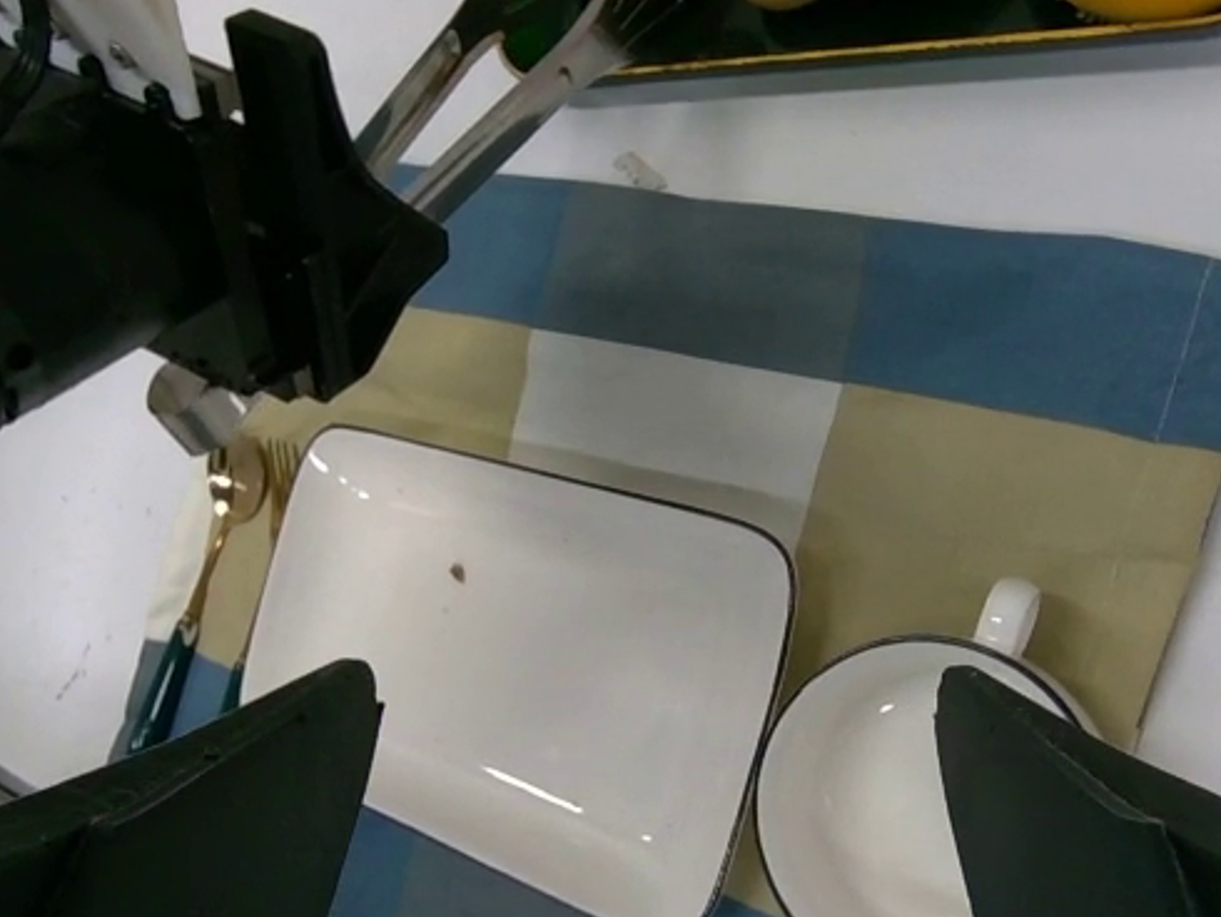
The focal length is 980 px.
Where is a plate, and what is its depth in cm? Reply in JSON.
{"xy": [571, 641], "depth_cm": 39.2}
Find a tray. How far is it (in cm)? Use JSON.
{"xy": [898, 18], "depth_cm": 36.8}
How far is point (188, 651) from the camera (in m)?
0.501
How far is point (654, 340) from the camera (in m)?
0.395
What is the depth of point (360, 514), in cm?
44.1
